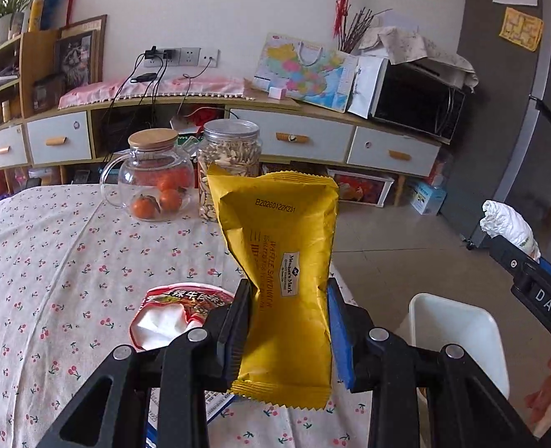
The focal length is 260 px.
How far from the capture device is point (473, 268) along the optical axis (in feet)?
2.883

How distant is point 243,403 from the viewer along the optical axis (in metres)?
0.191

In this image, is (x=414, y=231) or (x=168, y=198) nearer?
(x=168, y=198)

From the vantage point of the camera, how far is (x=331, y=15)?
0.820 metres

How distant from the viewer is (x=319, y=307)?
0.108m

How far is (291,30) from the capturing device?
870mm

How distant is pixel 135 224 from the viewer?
1.204 feet

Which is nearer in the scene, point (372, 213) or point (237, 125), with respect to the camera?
point (237, 125)

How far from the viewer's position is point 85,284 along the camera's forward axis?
259mm

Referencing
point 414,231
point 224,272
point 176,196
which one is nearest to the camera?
point 224,272

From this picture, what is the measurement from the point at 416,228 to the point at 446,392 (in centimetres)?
119.8

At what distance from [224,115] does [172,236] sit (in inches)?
23.79

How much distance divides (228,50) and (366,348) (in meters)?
1.165

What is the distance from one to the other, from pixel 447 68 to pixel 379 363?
1.210 metres

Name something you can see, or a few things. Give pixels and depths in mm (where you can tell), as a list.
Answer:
- wooden lid [153,138]: 346 mm
- yellow snack wrapper [281,277]: 114 mm
- tabletop [57,265]
- torn red noodle-cup lid [169,315]: 185 mm

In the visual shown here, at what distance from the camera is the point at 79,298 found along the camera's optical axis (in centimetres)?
24.0

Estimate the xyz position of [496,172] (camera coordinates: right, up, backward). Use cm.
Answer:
(98.2, 23.1, -80.9)

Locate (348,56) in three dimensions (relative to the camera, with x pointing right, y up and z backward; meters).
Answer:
(0.307, 0.727, -0.905)
